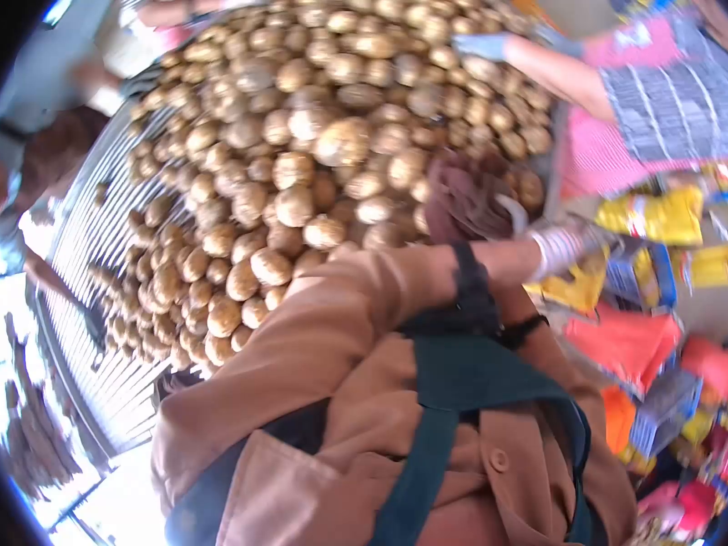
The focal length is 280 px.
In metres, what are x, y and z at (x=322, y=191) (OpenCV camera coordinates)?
(-0.073, -0.139, 0.461)

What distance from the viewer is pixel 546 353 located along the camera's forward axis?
0.298 metres

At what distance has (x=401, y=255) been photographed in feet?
0.915

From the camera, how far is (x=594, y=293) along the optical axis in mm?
554

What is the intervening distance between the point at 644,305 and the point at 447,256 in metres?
1.507

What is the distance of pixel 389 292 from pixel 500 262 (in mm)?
130

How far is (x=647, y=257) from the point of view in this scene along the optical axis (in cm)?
87.1

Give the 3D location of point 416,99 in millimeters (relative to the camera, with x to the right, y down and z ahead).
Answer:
(90, -315, 431)

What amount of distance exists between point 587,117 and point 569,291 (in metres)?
0.955

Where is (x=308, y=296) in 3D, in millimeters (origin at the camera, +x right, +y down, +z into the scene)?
(-53, 23, 262)

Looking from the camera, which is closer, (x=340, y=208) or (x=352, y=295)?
(x=352, y=295)

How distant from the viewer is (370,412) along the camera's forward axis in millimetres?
151

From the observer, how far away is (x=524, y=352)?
0.310m

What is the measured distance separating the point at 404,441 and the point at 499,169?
45.3cm

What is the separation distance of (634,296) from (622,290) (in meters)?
0.114

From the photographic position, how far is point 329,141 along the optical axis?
0.395 m

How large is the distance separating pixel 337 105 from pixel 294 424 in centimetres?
48.2

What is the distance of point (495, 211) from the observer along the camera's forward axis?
355mm

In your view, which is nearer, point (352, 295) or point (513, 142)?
point (352, 295)

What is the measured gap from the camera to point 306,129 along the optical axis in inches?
14.87
